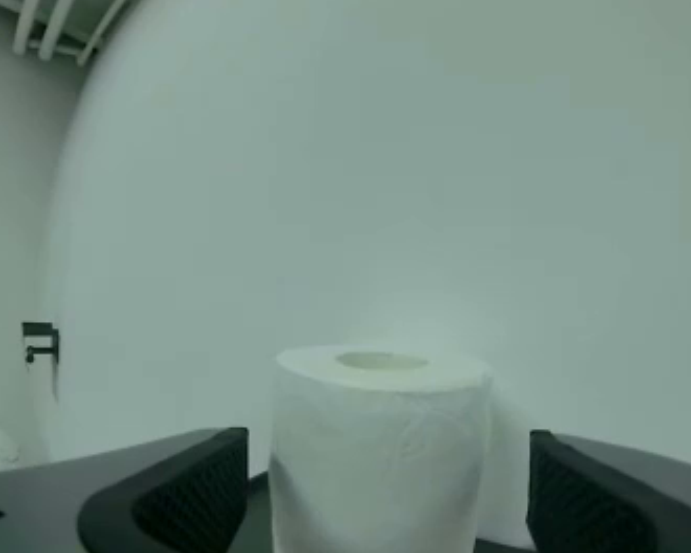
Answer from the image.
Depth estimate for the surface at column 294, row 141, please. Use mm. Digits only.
238
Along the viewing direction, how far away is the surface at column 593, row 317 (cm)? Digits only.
11.7
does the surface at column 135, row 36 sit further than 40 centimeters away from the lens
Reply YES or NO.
YES
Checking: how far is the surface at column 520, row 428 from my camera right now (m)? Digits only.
0.130
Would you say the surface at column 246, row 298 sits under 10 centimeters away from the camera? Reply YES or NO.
NO
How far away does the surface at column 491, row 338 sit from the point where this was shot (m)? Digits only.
0.143
